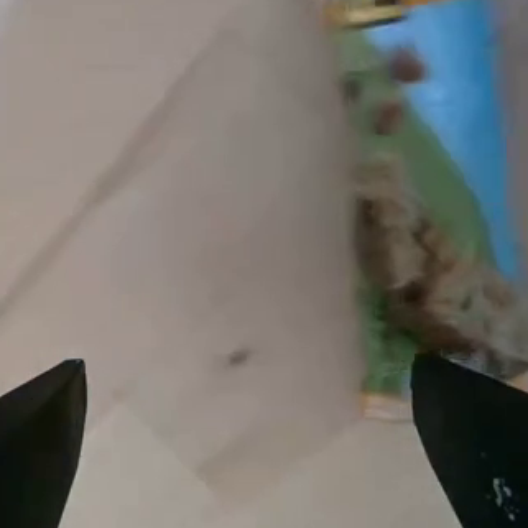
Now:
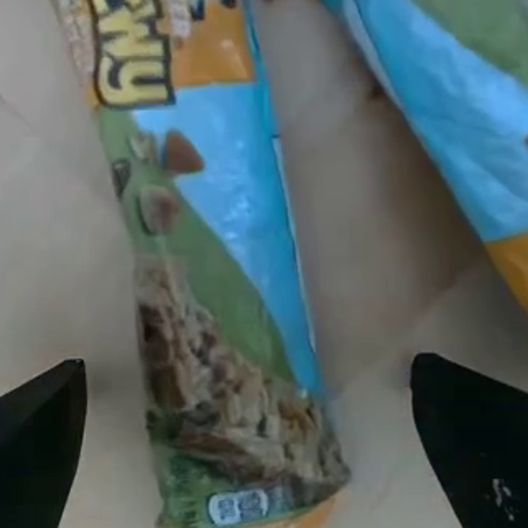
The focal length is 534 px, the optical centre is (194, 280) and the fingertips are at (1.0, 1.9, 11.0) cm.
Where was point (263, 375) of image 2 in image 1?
[471, 259]
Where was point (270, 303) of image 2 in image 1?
[480, 196]
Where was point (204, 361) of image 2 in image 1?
[420, 243]
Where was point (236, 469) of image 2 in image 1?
[438, 339]
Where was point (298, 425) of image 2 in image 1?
[499, 305]
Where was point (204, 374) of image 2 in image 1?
[418, 255]
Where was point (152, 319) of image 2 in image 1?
[370, 210]
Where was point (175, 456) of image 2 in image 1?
[381, 327]
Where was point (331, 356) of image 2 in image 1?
out of view
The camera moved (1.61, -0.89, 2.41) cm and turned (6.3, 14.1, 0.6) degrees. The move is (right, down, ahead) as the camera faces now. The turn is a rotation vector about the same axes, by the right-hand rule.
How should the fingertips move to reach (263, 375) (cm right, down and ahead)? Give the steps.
In image 1: (471, 259)
Lens distortion: small
Corrected for the turn = (471, 259) rotated by (-6.3, -14.1, -0.6) degrees = (321, 315)
Parallax in y = 315 - 375 = -60 px
Pixels from centre = 315 - 280 = 35 px
Depth = (focal length * move down - pixels from centre * move ahead) / parallax = (534 * (-0.89) - 35 * 2.41) / (-60) = (-475.26 - 84.35) / (-60) = -559.61 / (-60) = 9.3 cm
Right of the camera = (x - centre x) * depth / focal length = (263 - 194) * 9.3 / 534 = 1.2 cm
Down from the camera = (y - centre y) * depth / focal length = (375 - 280) * 9.3 / 534 = 1.7 cm
Offset = (right, down, depth) - fingertips = (1.2, 1.7, 9.3) - (1.0, 1.9, 11.0) = (0.2, -0.2, -1.7) cm
Between the fingers? yes
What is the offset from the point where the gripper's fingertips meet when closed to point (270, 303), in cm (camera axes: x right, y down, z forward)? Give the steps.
In image 1: (480, 196)
Lens distortion: small
Corrected for the turn = (480, 196) rotated by (-6.3, -14.1, -0.6) degrees = (325, 258)
Parallax in x = 325 - 270 = 55 px
Pixels from centre = 325 - 194 = 131 px
Depth = (focal length * move right - pixels from centre * move ahead) / parallax = (534 * 1.61 - 131 * 2.41) / 55 = (859.74 - 315.71) / 55 = 544.03 / 55 = 9.9 cm
Right of the camera = (x - centre x) * depth / focal length = (270 - 194) * 9.9 / 534 = 1.4 cm
Down from the camera = (y - centre y) * depth / focal length = (303 - 280) * 9.9 / 534 = 0.4 cm
Offset = (right, down, depth) - fingertips = (1.4, 0.4, 9.9) - (1.0, 1.9, 11.0) = (0.4, -1.5, -1.1) cm
Between the fingers? maybe
